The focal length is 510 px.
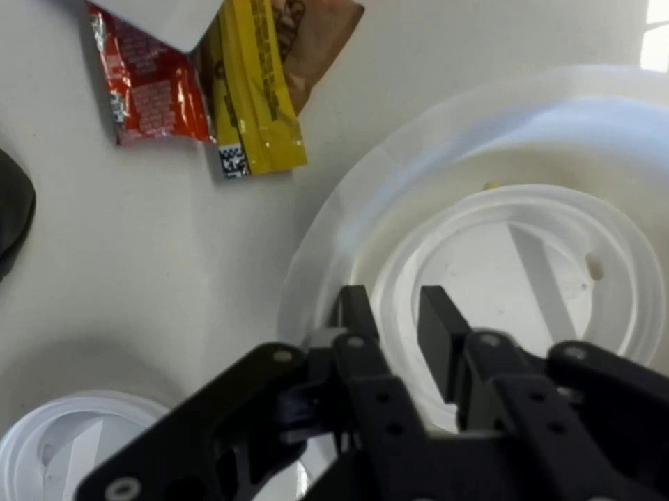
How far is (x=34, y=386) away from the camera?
0.202m

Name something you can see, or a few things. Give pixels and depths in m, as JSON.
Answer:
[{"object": "white lid", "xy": [474, 271], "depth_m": 0.186}]

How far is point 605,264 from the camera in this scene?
0.600 ft

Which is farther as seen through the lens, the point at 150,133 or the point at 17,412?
the point at 17,412

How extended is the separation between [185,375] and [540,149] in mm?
153

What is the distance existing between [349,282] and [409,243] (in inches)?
1.13

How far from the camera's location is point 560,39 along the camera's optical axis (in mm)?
173

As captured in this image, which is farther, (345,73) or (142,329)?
(142,329)

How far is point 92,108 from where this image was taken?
176 mm

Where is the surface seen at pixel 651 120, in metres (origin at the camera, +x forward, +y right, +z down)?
(0.142, 0.084, -0.035)

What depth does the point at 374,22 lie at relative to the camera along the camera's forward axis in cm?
17.1

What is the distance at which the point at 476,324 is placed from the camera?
19.1cm

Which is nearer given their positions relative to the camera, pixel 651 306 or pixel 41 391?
pixel 651 306

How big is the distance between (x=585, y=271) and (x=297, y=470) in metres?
0.137

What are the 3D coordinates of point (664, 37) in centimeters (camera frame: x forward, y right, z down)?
(17.4, 10.7, -6.9)

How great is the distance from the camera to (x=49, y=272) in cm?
19.0

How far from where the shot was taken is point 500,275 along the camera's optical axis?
18.6 centimetres

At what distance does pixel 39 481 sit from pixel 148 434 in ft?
0.513
